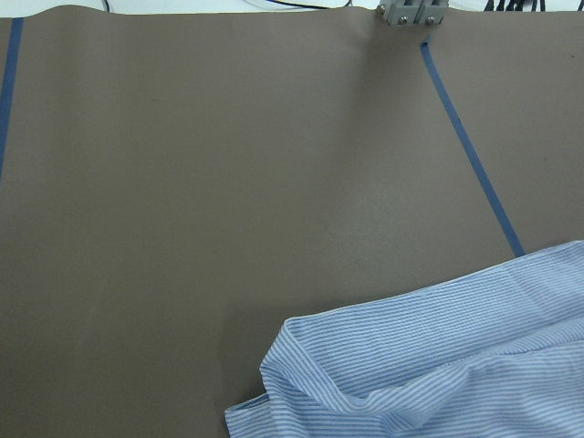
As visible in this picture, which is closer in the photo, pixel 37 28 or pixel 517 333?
pixel 517 333

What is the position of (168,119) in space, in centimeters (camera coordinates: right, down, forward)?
(-10.7, -8.7, 36.5)

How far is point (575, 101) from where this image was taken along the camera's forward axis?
446 mm

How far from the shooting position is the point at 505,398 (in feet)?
0.899

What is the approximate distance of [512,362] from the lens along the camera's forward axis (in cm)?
26.8

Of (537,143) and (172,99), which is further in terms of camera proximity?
(537,143)

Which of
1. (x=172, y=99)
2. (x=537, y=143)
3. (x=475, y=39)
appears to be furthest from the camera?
(x=475, y=39)

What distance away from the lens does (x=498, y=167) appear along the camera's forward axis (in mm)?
388

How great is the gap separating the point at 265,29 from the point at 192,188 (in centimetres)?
20.5

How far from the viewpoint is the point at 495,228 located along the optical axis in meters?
0.355

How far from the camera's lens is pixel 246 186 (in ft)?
1.124

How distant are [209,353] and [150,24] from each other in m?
0.325

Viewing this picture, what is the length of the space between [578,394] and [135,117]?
392mm

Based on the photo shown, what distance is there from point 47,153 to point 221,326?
0.196 m

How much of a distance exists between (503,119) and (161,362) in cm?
37.9

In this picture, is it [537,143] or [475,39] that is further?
[475,39]

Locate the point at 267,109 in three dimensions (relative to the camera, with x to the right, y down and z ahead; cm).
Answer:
(-2.2, -10.1, 38.4)

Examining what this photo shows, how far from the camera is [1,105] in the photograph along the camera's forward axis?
0.350 meters

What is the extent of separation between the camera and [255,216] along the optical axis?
1.083 feet

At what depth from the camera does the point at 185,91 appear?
0.382 metres

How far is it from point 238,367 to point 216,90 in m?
0.243

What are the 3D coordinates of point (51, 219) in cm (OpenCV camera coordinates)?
(-17.5, -0.2, 30.8)

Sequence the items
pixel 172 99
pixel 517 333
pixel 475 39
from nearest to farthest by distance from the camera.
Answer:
pixel 517 333 < pixel 172 99 < pixel 475 39
